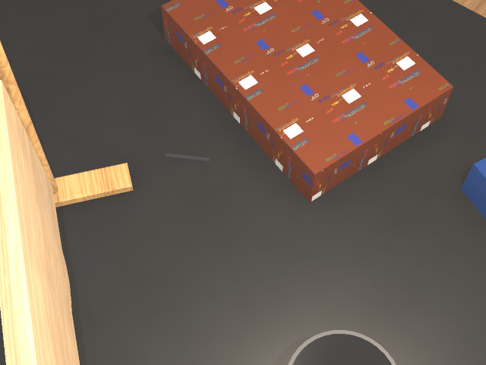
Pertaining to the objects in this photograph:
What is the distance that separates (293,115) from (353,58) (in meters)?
0.103

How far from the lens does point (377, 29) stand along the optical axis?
808mm

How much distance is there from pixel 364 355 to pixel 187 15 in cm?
43.0

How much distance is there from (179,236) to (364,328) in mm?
202

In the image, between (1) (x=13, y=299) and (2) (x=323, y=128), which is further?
(2) (x=323, y=128)

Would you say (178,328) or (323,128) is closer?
(178,328)

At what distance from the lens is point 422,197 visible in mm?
761

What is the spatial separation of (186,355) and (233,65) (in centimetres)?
30.6

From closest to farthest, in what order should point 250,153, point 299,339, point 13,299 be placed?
point 13,299 → point 299,339 → point 250,153

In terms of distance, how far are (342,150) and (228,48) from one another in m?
0.174

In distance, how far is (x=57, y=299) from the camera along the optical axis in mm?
519

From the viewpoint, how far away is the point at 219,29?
805 millimetres

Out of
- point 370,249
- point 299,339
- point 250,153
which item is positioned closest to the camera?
point 299,339

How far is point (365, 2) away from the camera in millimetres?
906

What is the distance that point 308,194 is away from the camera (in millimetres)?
746

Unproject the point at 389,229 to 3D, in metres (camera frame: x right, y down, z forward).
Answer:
(0.148, 0.047, 0.740)

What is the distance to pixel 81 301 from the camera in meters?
0.695

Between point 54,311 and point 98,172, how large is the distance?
28.0cm

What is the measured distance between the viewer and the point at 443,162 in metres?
0.784

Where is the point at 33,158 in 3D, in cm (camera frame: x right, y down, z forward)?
(-16.2, -1.9, 56.7)

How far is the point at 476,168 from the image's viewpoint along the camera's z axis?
0.724 meters

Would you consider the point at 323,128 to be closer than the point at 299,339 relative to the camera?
No

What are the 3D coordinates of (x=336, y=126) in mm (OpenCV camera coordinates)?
(94, -56, 738)
